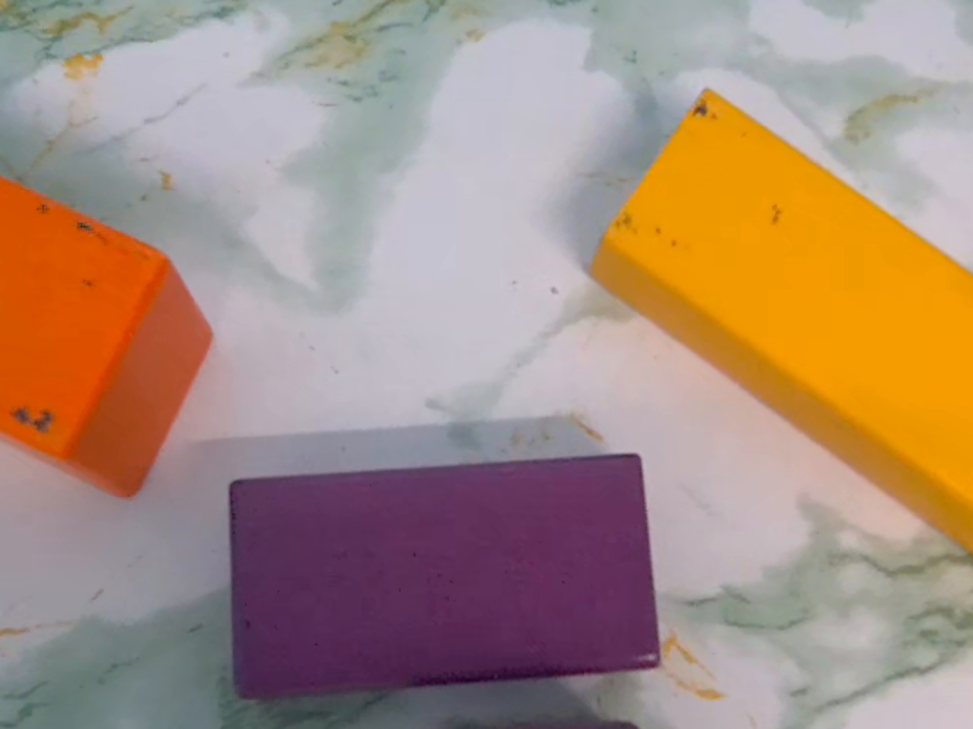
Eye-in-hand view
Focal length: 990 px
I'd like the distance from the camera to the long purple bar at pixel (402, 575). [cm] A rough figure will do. 14 cm.
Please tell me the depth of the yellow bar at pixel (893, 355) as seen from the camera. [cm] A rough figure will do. 15 cm.
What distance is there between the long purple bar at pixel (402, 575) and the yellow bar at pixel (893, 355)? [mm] 78 mm.
